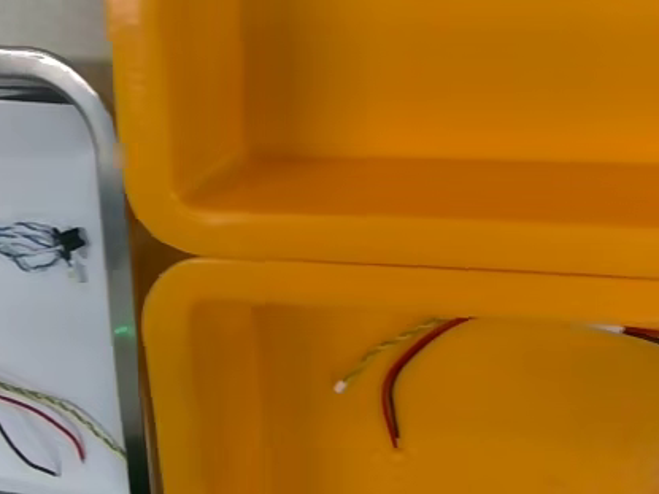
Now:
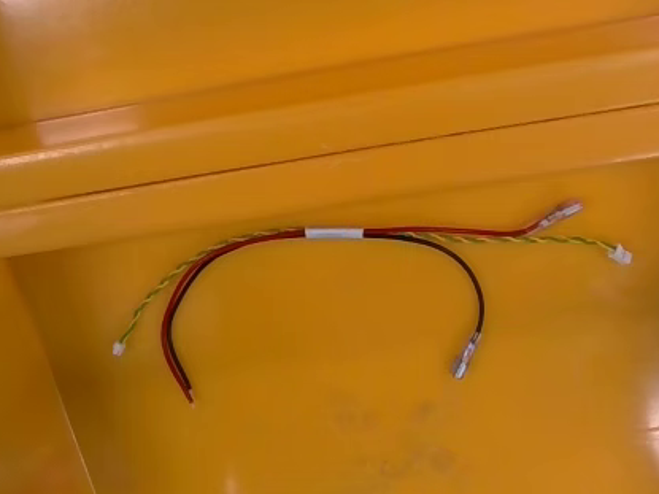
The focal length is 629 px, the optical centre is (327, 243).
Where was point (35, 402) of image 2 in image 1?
[252, 422]
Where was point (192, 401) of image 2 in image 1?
[397, 448]
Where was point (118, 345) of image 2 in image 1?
[341, 383]
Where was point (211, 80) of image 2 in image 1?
[509, 155]
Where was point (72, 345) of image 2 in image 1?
[293, 373]
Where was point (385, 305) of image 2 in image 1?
[619, 400]
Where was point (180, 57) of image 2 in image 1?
[483, 128]
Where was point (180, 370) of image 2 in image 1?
[393, 419]
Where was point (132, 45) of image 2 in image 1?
[439, 108]
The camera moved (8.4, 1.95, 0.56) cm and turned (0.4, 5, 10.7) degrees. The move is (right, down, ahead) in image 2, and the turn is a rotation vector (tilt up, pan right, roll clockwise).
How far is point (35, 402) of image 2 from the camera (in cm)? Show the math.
Match in image 1: (252, 422)
Lens distortion: small
Corrected for the turn = (252, 422) rotated by (-0.4, -5, -10.7) degrees = (231, 445)
Shift in x = 231 − 35 = 196 px
Pixels from centre = 231 − 327 = -96 px
Depth = (focal length × move right − pixels from centre × move ahead) ÷ shift = (629 × 8.4 − (-96) × 0.56) ÷ 196 = (5283.6 − (-53.76)) ÷ 196 = 5337.36 ÷ 196 = 27.2 cm
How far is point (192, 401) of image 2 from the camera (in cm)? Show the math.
Match in image 1: (397, 448)
Lens distortion: small
Corrected for the turn = (397, 448) rotated by (-0.4, -5, -10.7) degrees = (379, 440)
Shift in x = 379 − 192 = 187 px
Pixels from centre = 379 − 327 = 52 px
Depth = (focal length × move right − pixels from centre × move ahead) ÷ shift = (629 × 8.4 − 52 × 0.56) ÷ 187 = (5283.6 − 29.12) ÷ 187 = 5254.48 ÷ 187 = 28.1 cm
